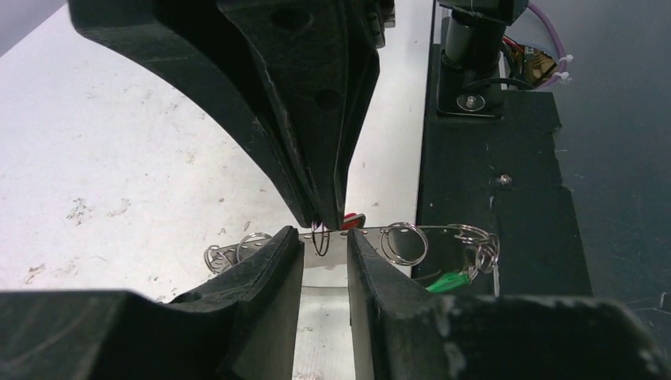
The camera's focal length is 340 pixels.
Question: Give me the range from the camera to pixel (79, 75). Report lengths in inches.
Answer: About 20.3 in

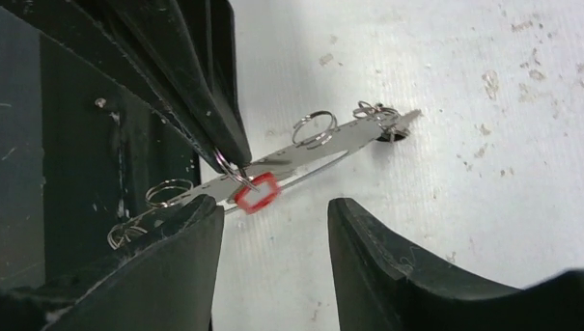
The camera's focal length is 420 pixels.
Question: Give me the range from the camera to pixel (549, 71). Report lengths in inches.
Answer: About 12.0 in

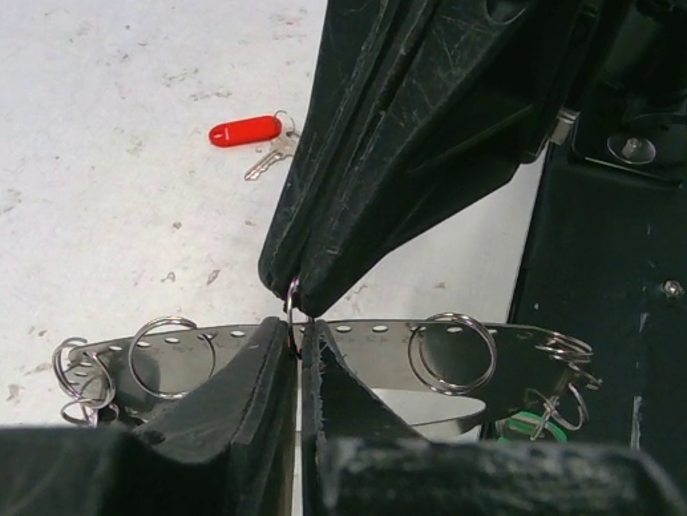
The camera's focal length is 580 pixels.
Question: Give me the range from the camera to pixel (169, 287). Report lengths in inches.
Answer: About 12.2 in

